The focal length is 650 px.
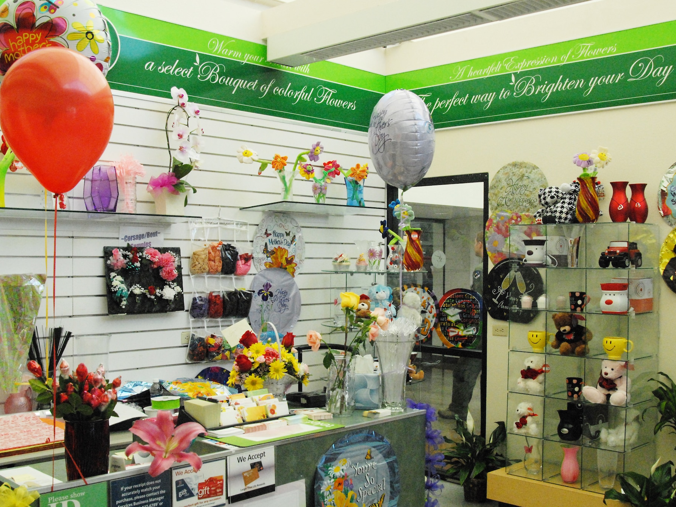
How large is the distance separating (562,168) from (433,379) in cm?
202

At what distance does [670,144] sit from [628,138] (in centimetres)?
28

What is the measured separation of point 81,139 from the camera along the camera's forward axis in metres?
2.14

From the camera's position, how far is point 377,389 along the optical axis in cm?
302

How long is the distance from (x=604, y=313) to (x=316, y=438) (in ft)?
7.65

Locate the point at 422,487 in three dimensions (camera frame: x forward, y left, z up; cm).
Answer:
(305, -39, -109)

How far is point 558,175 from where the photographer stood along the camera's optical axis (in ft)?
15.7

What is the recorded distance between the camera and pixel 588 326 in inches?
168

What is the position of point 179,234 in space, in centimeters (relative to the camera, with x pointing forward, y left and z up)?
(437, 107, 12)

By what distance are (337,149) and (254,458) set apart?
3.57 metres

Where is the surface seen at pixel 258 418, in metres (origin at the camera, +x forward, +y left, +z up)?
(2.68, 0.33, -0.68)

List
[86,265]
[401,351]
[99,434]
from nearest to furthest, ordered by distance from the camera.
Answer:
[99,434], [401,351], [86,265]

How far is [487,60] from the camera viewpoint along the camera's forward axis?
5.17m

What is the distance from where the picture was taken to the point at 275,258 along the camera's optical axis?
4902mm

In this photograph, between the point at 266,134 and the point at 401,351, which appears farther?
the point at 266,134

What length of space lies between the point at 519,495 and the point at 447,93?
3.16m

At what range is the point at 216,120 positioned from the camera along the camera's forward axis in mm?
4591

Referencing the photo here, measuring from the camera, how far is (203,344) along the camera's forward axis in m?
4.39

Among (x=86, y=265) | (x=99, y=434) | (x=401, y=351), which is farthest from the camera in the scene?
(x=86, y=265)

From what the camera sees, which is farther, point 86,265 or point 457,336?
point 457,336

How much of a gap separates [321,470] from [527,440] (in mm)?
2404

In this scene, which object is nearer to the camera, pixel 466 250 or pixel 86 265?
pixel 86 265

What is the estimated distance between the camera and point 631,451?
4.00m
